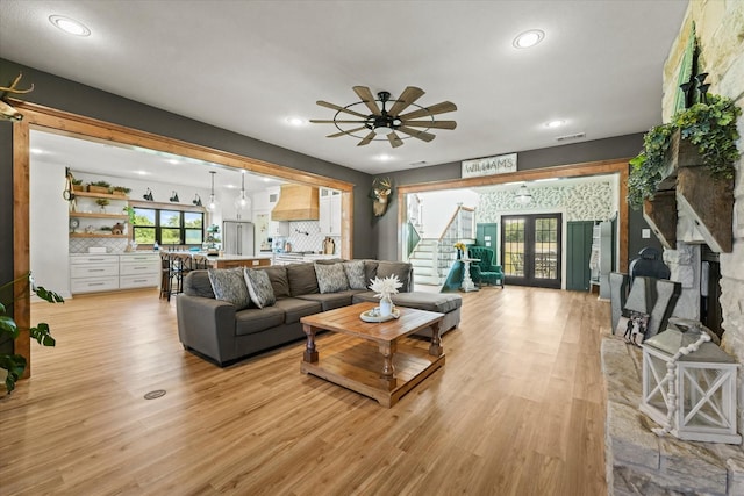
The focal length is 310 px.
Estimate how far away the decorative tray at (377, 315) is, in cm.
293.9
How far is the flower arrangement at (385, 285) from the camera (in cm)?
293.9
